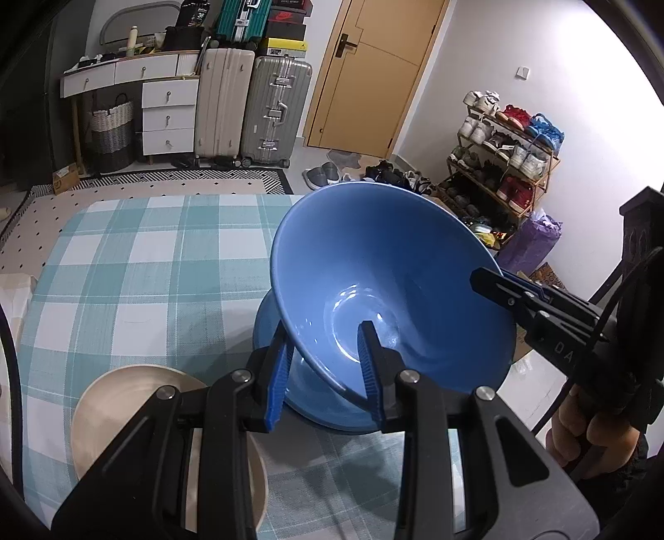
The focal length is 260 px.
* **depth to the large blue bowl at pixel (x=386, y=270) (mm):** 221
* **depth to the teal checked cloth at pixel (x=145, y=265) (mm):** 434
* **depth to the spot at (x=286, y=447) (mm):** 286
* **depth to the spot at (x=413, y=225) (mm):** 216
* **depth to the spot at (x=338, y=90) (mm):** 2269
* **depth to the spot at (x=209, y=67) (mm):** 1285
